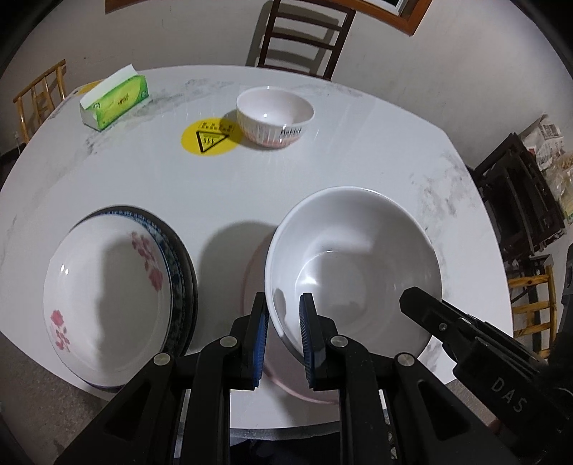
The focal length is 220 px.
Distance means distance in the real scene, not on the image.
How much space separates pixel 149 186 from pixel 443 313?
12.94 inches

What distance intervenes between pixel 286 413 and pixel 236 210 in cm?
23.5

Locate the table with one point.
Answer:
(322, 171)

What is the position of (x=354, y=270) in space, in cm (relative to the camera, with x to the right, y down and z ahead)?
(5.4, 2.1, 16.7)

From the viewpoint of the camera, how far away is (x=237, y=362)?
7.3cm

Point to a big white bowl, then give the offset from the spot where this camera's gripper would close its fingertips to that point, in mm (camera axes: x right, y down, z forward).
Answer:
[352,264], offset (53, -18, 36)

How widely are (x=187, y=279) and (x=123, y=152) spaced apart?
254 millimetres

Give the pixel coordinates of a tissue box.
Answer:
(114, 102)

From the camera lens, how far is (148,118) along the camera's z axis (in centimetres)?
29.8

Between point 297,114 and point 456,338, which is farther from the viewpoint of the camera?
point 297,114

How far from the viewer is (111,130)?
0.896 ft

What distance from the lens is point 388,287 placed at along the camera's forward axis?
15.5 cm

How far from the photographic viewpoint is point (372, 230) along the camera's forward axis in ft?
0.509

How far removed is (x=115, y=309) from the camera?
0.173 m

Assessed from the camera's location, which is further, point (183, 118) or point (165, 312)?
point (183, 118)

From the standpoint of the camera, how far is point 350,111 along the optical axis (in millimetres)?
423

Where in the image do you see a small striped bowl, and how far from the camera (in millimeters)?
(274,116), 327 millimeters

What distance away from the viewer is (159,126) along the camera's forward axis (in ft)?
0.964

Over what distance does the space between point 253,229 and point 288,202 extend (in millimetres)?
60

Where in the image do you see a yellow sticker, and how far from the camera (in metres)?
[211,137], 0.301 metres

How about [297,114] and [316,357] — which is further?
[297,114]

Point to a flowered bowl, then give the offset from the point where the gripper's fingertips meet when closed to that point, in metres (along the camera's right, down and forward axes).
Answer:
[107,286], offset (-0.192, 0.012, 0.047)

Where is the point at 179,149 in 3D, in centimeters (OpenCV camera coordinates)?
(-15.7, -14.0, 28.0)
